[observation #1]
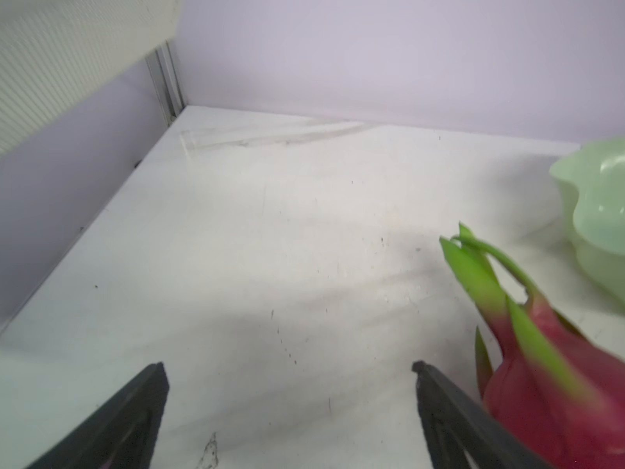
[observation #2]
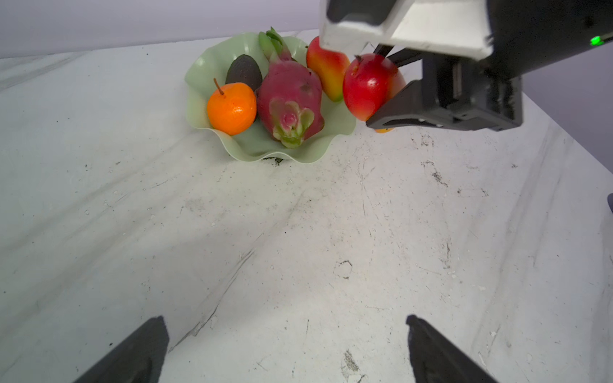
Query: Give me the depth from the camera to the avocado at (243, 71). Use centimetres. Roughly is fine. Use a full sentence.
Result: From where the picture was taken, the avocado at (243, 71) is about 33 centimetres away.
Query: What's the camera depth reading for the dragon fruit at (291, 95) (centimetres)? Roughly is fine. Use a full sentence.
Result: From the viewpoint of this photo, the dragon fruit at (291, 95) is 29 centimetres away.
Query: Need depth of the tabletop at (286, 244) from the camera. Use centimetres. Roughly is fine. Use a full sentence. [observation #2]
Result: The image puts the tabletop at (286, 244) at a depth of 29 centimetres.
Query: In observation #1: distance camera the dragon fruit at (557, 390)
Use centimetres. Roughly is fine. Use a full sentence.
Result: The distance from the camera to the dragon fruit at (557, 390) is 13 centimetres.
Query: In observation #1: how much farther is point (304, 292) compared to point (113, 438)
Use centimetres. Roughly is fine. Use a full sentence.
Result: How much farther point (304, 292) is than point (113, 438) from the camera: 16 centimetres.
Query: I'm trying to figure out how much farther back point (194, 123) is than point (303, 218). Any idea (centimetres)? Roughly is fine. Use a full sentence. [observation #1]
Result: The offset in depth of point (194, 123) relative to point (303, 218) is 11 centimetres.
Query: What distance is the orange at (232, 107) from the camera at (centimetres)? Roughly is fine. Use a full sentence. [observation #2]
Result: The distance between the lens and the orange at (232, 107) is 27 centimetres.
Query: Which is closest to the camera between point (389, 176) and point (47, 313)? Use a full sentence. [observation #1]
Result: Of point (389, 176) and point (47, 313), nearest the camera position is point (47, 313).
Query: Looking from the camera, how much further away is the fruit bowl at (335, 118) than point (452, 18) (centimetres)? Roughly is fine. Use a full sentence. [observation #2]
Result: Relative to the camera, the fruit bowl at (335, 118) is deeper than point (452, 18) by 20 centimetres.
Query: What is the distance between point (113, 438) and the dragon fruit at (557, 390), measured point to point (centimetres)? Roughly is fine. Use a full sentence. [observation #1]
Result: As the crow flies, point (113, 438) to the dragon fruit at (557, 390) is 17 centimetres.
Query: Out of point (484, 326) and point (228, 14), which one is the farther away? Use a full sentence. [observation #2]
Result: Checking point (484, 326) against point (228, 14), the farther from the camera turns out to be point (228, 14).
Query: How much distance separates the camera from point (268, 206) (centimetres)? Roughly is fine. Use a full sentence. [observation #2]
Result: From the lens, point (268, 206) is about 30 centimetres away.
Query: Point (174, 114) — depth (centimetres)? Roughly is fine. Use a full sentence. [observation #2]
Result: Point (174, 114) appears at a camera distance of 34 centimetres.
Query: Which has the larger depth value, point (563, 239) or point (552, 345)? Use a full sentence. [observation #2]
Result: Of point (563, 239) and point (552, 345), the camera is farther from point (563, 239).
